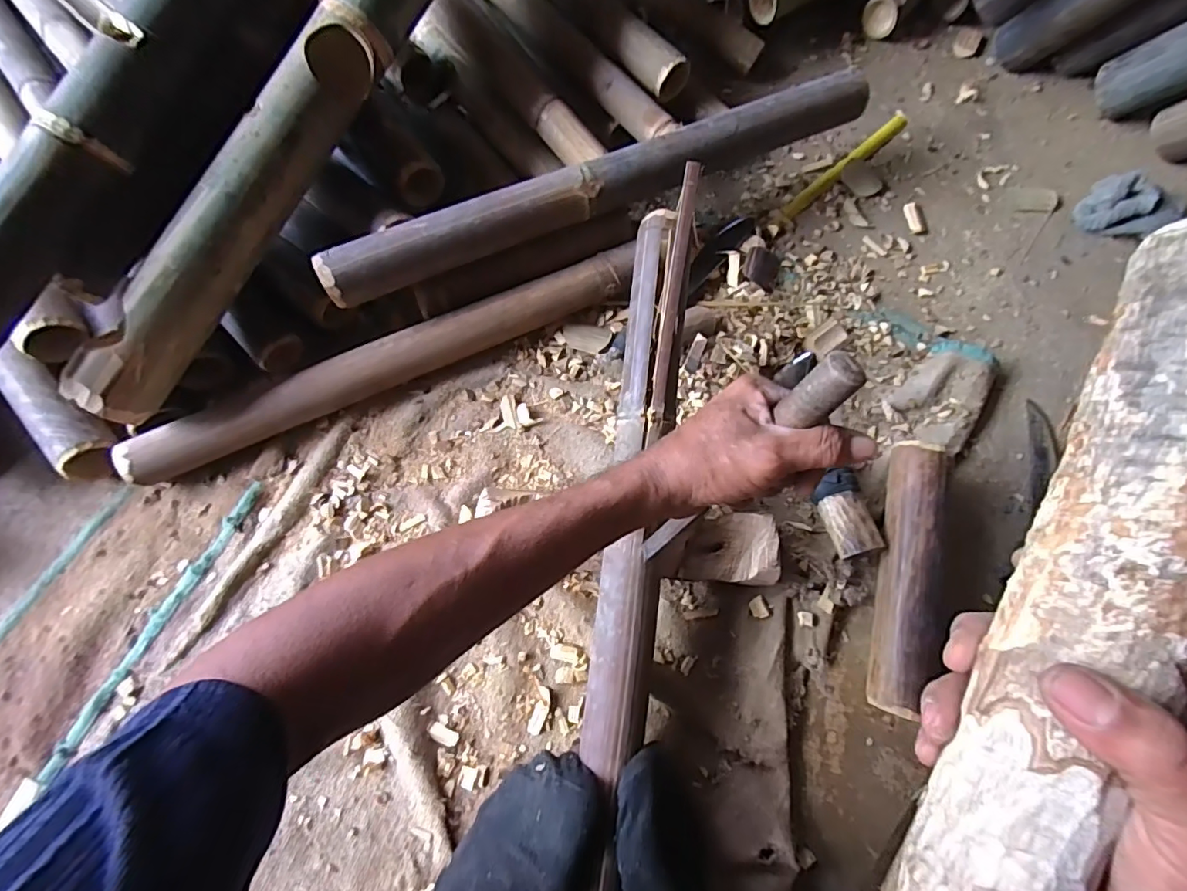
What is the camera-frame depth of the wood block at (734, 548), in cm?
54.1
